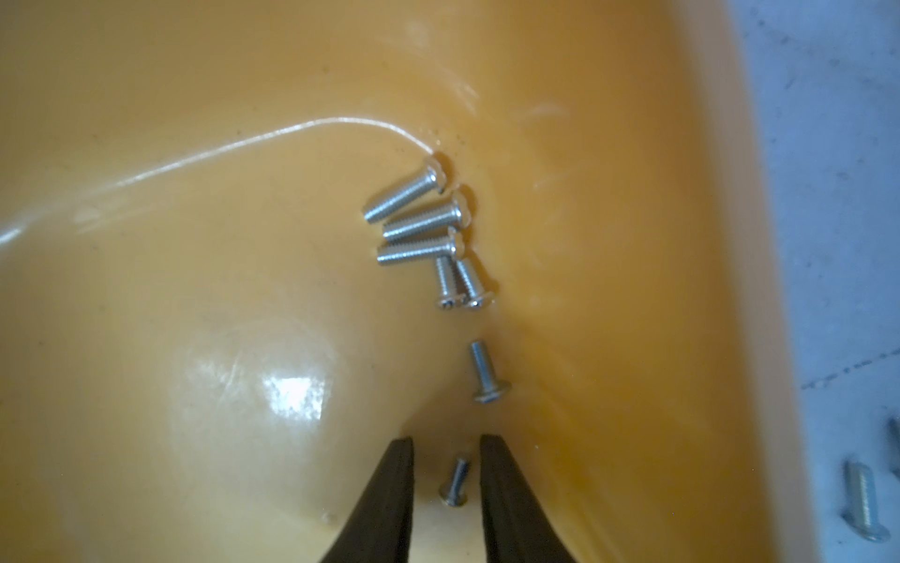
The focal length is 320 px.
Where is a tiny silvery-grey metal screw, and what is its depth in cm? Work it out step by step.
Position in the image: (426, 180)
Edges: (377, 221), (441, 169)
Size in pixels = sqrt((441 - 377)**2 + (221 - 169)**2) = 82 px
Real size ~ 2.2 cm
Depth = focal length * real size / size in pixels = 320 * 2.2 / 82 = 8.6 cm
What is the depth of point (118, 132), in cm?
7.8
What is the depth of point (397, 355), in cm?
9.2
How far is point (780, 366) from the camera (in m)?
0.10
